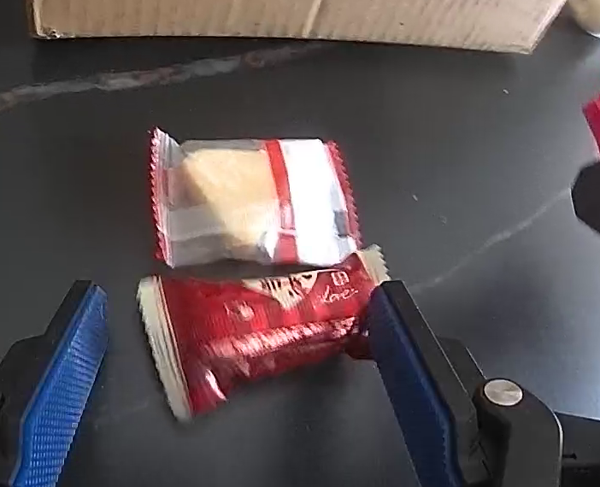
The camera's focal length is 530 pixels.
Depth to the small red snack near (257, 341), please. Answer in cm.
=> The depth of the small red snack near (257, 341) is 12 cm.
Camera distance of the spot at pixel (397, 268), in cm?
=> The distance from the camera to the spot at pixel (397, 268) is 16 cm.
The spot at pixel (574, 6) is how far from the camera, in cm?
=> The spot at pixel (574, 6) sits 29 cm from the camera.
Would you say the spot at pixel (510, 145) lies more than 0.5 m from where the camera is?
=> no
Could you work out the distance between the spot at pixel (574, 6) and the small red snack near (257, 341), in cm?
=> Straight-line distance, the spot at pixel (574, 6) to the small red snack near (257, 341): 31 cm.
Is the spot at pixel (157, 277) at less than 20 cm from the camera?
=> yes
